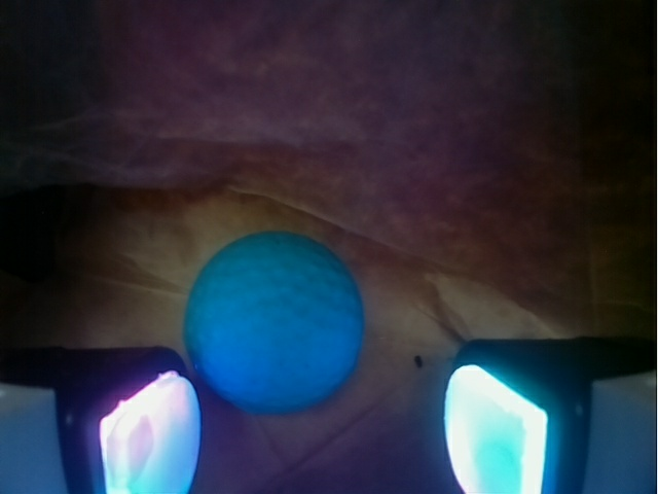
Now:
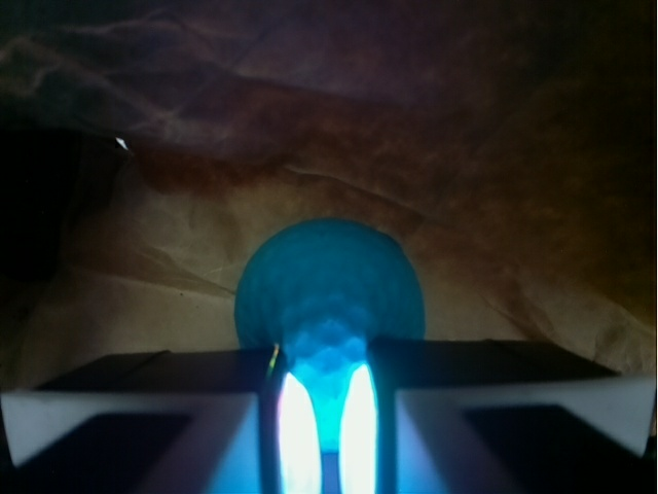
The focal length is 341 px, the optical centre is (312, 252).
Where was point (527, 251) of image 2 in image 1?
[440, 261]
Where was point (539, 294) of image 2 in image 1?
[457, 299]
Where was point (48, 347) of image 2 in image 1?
[44, 329]
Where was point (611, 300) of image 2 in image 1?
[522, 308]
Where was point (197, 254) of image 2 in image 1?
[159, 259]
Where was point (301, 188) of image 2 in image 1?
[241, 206]
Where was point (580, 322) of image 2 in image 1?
[495, 326]
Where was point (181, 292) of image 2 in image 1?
[146, 289]
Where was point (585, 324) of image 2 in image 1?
[500, 328]
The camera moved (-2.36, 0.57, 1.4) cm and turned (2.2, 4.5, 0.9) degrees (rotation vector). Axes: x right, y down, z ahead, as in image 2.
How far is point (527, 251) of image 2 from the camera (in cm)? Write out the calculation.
In image 1: (440, 261)
Lens distortion: too large to triangulate
Depth by eye ≈ 7.7 cm
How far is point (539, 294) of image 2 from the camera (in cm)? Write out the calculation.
In image 1: (457, 299)
Lens distortion: too large to triangulate
Depth by eye ≈ 8.3 cm
